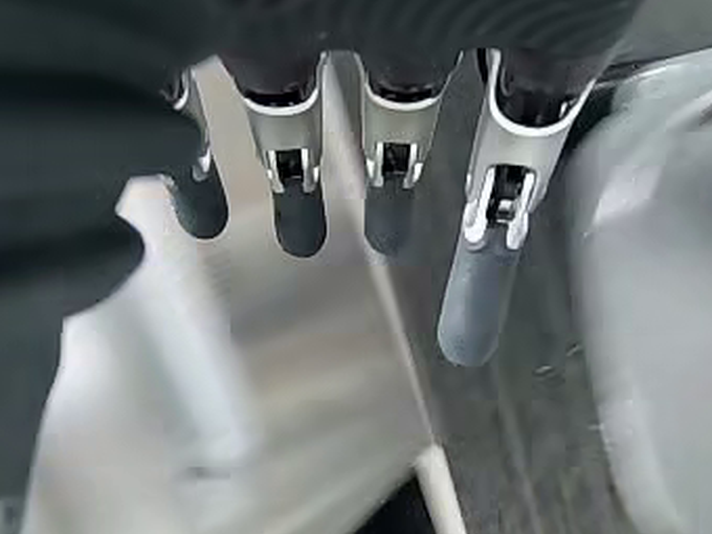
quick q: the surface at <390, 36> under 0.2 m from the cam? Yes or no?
Yes.
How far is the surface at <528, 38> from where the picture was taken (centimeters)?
9.0 cm.
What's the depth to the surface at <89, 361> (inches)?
9.0 in.
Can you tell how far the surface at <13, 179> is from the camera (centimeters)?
5.4 cm.
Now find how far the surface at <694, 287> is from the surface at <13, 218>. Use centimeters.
19.7 cm.
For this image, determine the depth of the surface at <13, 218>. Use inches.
2.2 in.
